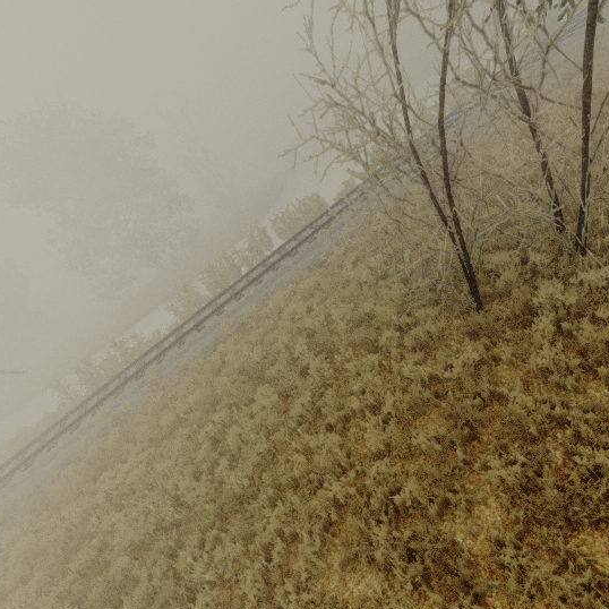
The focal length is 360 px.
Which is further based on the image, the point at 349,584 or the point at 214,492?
the point at 214,492

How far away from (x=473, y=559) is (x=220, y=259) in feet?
58.1

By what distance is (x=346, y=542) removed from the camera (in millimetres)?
4966

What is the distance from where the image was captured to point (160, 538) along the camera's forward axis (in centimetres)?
652

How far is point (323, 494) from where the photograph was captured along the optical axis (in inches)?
214

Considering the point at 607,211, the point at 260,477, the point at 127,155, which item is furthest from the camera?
the point at 127,155

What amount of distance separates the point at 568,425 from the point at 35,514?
1330 centimetres

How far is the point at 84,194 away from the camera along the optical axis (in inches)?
1321

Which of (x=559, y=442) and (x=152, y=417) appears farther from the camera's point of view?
(x=152, y=417)

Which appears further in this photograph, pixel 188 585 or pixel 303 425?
pixel 303 425

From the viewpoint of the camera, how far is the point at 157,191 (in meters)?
34.1

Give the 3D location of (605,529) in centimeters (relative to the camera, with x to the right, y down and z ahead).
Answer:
(308, 231, 381)

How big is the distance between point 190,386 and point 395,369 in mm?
6952

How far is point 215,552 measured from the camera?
5.68 m

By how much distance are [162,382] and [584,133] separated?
42.3ft

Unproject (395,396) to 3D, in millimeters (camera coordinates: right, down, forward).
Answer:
(1641, 1675, 6621)

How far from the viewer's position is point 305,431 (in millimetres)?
7218

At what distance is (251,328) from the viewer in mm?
12969

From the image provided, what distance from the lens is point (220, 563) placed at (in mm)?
5641

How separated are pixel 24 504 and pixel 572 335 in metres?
15.7

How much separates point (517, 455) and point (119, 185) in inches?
1300

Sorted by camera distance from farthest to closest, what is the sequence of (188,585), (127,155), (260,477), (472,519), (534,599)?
(127,155)
(260,477)
(188,585)
(472,519)
(534,599)
